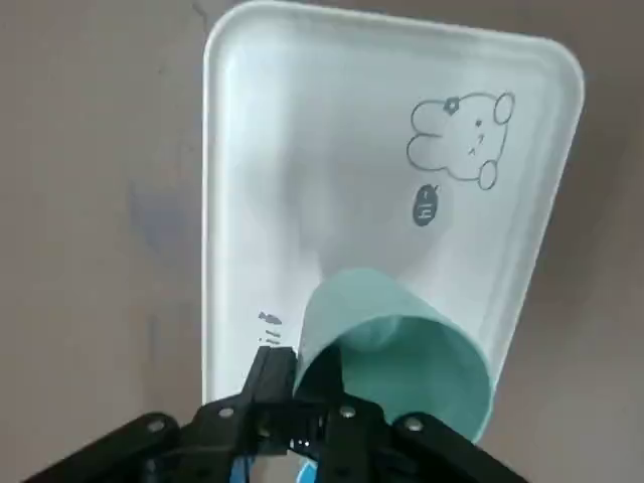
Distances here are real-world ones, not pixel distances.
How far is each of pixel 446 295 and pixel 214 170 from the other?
179mm

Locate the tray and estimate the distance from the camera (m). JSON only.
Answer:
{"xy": [382, 171], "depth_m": 0.245}

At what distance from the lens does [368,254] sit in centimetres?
26.4

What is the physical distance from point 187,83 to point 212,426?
0.635 feet

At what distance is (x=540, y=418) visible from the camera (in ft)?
1.069

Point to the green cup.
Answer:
(403, 352)

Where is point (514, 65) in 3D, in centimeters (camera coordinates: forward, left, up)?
(22.9, -11.2, 10.7)

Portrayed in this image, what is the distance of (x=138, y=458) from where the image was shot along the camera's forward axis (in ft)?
0.284

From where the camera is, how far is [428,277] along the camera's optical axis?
0.273m

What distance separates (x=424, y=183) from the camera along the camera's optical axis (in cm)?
25.0

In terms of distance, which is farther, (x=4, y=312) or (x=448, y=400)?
(x=4, y=312)

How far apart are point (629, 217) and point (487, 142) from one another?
122 millimetres

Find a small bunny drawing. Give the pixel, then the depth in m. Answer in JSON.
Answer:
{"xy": [463, 136], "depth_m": 0.242}

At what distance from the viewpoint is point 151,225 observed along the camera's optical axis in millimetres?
248

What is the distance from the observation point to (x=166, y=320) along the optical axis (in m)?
0.272

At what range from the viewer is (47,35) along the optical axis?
0.209 m

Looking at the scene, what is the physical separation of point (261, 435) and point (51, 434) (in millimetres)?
280

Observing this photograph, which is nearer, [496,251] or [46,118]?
[46,118]

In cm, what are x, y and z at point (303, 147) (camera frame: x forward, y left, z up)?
(23.6, 1.3, 6.0)

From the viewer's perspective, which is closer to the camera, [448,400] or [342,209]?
[448,400]
